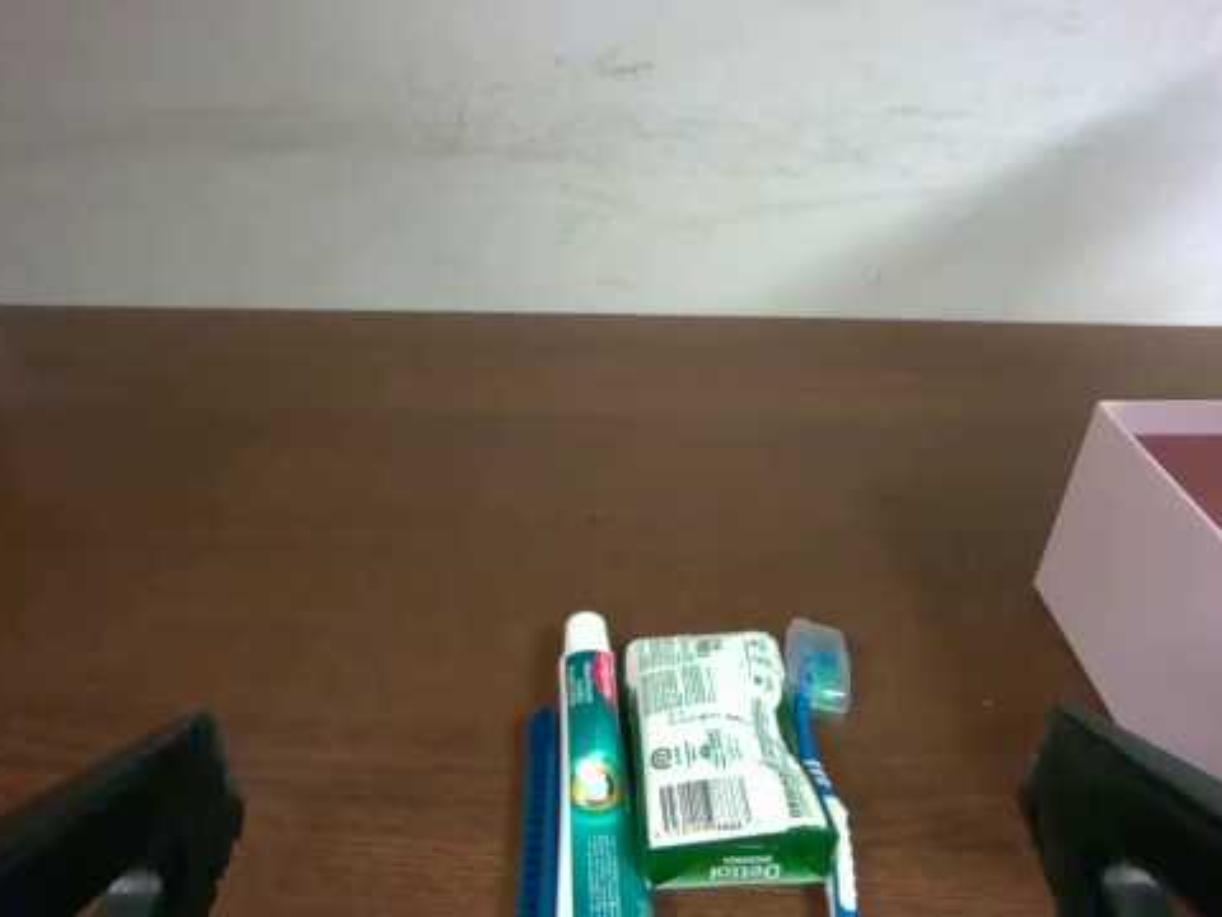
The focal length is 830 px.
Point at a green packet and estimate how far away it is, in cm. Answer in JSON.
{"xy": [734, 829], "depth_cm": 23.4}
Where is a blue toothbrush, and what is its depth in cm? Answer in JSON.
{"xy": [815, 645], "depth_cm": 32.0}
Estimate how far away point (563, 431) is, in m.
0.480
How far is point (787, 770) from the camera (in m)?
0.250
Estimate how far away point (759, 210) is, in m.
0.579
